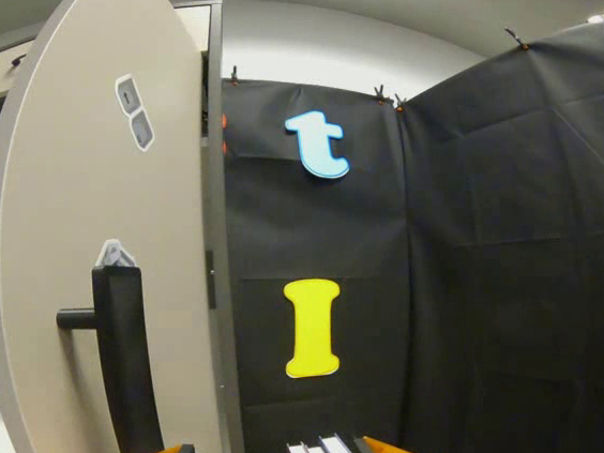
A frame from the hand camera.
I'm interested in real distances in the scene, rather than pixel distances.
Distance (the spot at pixel (x=215, y=88), the spot at pixel (x=312, y=103)):
85 cm
Distance (the spot at pixel (x=484, y=256), the spot at pixel (x=416, y=261)):
27 cm
Distance (the spot at pixel (x=420, y=187), the spot at pixel (x=448, y=175)):
13 cm
farther-by the spot at pixel (x=456, y=444) vs the spot at pixel (x=215, y=88):
38 cm
the spot at pixel (x=448, y=175) distance from lens:
100 cm
the spot at pixel (x=420, y=187) distance from lens:
110 cm
estimated depth of the spot at pixel (x=416, y=261):
108 cm
